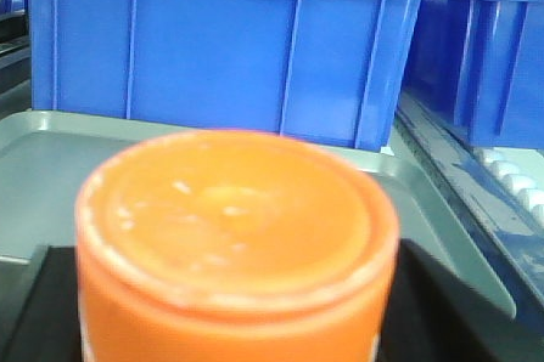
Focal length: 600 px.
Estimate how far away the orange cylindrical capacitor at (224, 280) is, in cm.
8.0
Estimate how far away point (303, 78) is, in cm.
52.1
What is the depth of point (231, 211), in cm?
8.6
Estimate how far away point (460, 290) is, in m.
0.10
